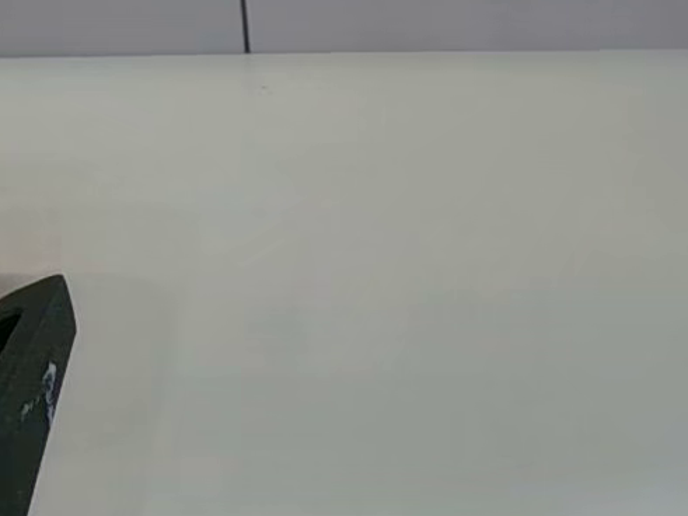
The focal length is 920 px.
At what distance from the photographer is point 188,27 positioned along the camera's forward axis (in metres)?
0.82

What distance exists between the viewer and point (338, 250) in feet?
1.98

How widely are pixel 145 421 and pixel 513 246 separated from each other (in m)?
0.28

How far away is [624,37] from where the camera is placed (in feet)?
2.82

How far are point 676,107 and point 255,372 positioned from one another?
0.47m

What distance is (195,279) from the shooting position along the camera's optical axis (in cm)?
57.2

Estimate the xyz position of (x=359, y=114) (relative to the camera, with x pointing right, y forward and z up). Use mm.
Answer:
(10, 753, 114)

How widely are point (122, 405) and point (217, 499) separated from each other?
84 millimetres

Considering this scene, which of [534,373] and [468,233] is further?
[468,233]

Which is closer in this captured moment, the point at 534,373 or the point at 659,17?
the point at 534,373

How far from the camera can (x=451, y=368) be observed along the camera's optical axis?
51.8cm

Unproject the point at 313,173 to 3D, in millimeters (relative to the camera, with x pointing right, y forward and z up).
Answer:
(-24, 679, 61)

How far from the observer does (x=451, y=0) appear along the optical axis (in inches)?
32.52

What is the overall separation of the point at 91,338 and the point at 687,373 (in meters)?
0.34

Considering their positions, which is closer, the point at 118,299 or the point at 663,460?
the point at 663,460

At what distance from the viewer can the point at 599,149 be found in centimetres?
72.6

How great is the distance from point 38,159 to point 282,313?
0.854 feet

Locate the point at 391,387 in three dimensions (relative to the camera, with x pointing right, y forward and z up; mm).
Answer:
(25, 503, -72)

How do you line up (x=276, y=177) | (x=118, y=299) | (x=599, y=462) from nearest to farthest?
(x=599, y=462) < (x=118, y=299) < (x=276, y=177)

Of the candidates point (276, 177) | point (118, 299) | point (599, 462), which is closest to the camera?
point (599, 462)

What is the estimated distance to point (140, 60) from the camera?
82.5 centimetres

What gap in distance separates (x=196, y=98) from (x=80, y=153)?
121 mm

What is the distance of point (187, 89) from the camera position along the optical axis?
30.76 inches
